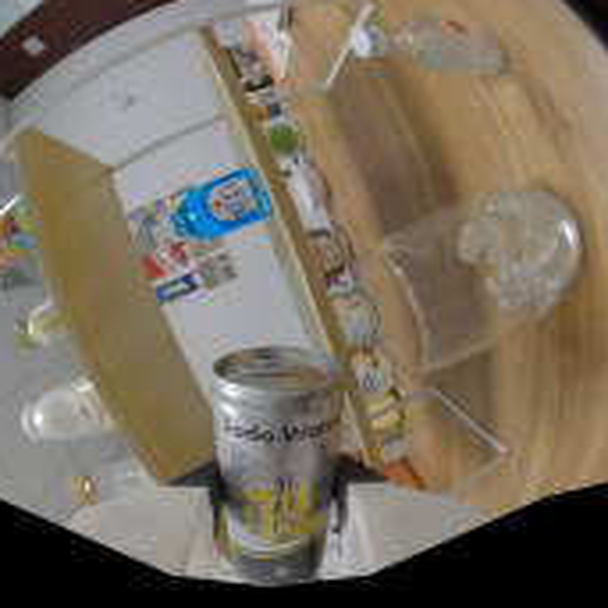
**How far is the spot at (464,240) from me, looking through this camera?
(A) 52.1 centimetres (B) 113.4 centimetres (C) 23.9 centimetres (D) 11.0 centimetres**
D

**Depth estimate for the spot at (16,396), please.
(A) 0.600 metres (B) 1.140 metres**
B

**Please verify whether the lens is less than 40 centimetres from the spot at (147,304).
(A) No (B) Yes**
B

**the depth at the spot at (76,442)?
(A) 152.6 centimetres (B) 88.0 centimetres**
A

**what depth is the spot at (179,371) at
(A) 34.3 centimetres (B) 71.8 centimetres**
A

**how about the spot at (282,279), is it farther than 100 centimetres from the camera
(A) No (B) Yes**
B

